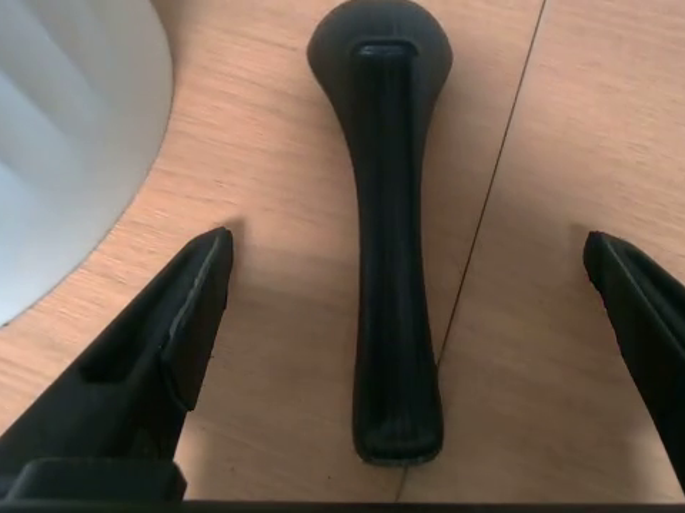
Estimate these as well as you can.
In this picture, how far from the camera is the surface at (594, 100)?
5.9 in.

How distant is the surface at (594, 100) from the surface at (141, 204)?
6.1 in.

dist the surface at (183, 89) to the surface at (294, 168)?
2.1 in.

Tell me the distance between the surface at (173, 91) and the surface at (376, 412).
5.1 in.

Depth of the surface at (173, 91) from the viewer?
6.6 in.

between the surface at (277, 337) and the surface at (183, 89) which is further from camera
The surface at (183, 89).

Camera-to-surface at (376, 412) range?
4.9 in.

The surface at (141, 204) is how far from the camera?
6.3 in.

